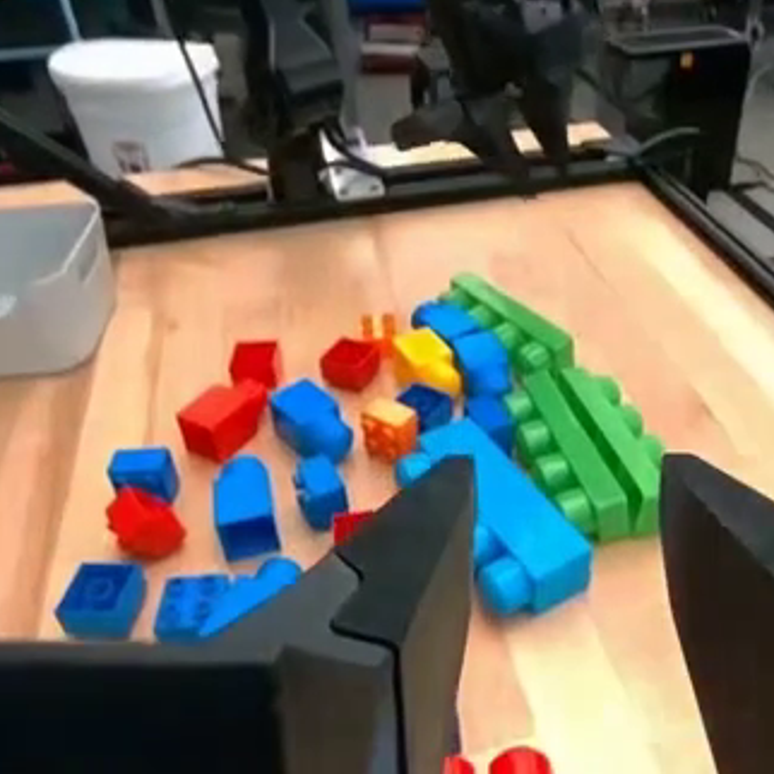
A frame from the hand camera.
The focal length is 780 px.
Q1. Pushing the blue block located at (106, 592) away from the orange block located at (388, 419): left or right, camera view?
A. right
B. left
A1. B

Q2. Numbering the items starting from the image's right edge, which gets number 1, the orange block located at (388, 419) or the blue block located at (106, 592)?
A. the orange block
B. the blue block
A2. A

